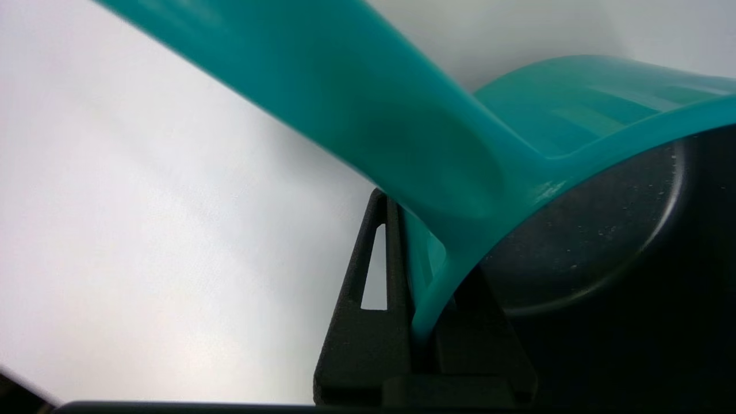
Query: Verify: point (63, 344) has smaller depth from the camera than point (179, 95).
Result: nope
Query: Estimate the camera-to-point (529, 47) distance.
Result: 0.135 meters
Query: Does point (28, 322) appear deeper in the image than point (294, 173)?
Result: yep
